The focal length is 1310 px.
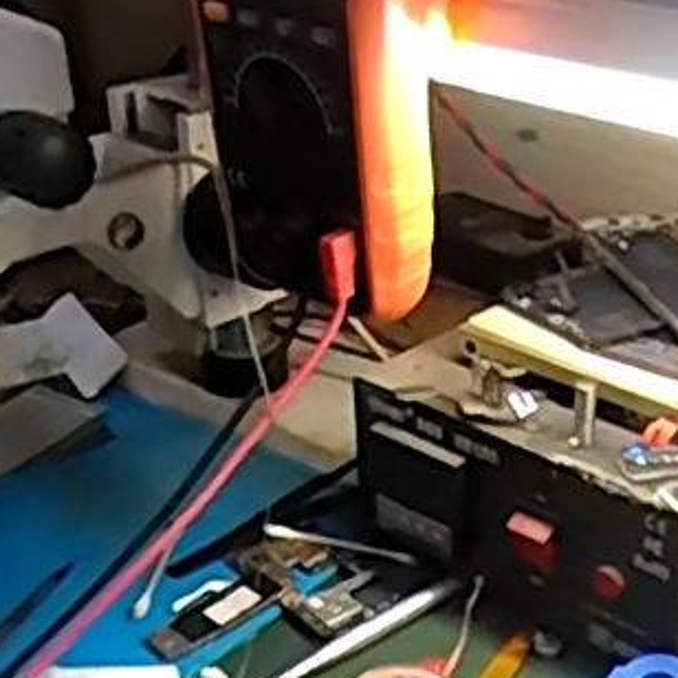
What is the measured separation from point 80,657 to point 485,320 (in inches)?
8.26

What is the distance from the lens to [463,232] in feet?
2.534

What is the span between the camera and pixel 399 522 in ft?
1.762

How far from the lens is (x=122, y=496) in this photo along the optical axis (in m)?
0.622

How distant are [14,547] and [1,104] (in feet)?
0.645

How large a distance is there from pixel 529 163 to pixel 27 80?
345 mm

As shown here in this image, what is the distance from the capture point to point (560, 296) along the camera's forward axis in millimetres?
545

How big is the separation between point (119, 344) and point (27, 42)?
26.3 cm

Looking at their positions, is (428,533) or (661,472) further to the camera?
(428,533)

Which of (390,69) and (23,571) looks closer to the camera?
(390,69)

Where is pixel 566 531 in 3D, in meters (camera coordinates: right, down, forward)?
(0.085, 0.072, 0.479)

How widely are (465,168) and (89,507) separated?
0.960 ft

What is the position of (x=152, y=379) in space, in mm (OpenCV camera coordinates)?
(-97, 22, 699)

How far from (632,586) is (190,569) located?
19.7 cm

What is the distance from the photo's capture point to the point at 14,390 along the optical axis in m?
0.712

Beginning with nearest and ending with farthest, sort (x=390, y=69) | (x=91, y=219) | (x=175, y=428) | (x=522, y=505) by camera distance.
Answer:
1. (x=390, y=69)
2. (x=522, y=505)
3. (x=91, y=219)
4. (x=175, y=428)

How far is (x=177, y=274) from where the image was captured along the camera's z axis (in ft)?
1.960

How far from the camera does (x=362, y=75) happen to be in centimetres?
43.0

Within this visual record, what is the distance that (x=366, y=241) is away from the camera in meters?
0.460

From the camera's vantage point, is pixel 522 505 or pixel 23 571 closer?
pixel 522 505

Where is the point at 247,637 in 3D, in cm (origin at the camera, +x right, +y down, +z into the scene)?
(-3.7, 12.0, 52.6)

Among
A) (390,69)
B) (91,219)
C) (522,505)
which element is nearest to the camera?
(390,69)

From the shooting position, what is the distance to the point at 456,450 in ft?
1.675
